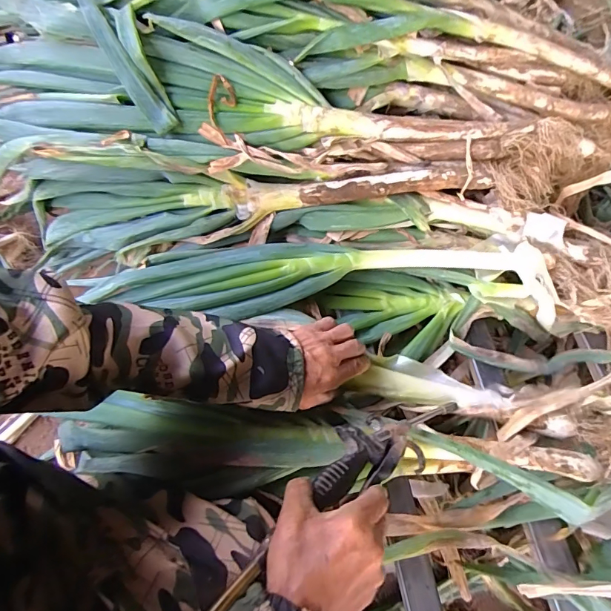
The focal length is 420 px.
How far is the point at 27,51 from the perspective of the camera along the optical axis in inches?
21.19

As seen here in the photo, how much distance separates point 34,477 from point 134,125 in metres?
0.414

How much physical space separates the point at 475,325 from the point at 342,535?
40.3 centimetres

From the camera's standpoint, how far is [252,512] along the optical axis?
406mm

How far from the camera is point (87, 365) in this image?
1.232 ft

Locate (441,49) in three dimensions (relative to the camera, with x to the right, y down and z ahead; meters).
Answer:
(0.179, -0.337, 0.550)

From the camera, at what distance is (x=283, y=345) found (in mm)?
474

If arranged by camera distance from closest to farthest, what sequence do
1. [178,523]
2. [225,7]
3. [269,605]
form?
[269,605], [178,523], [225,7]

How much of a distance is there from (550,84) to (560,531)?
59.9cm

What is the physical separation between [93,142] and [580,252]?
0.649m

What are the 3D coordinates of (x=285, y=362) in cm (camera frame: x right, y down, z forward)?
(-2.3, 6.3, 46.1)

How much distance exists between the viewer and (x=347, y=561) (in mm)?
310

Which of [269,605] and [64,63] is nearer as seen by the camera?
[269,605]

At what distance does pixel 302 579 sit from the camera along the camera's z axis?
29.8 centimetres

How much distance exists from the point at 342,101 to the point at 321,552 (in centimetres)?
54.0

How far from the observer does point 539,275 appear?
552 mm

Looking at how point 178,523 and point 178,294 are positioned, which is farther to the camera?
point 178,294

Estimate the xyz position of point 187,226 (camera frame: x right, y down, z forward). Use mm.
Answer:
(-169, -113, 597)

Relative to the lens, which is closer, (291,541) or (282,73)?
(291,541)

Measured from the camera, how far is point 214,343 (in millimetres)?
449

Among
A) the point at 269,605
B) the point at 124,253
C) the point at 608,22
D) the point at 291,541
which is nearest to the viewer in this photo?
the point at 269,605

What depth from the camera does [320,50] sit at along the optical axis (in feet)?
1.797

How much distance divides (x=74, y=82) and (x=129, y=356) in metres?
0.389
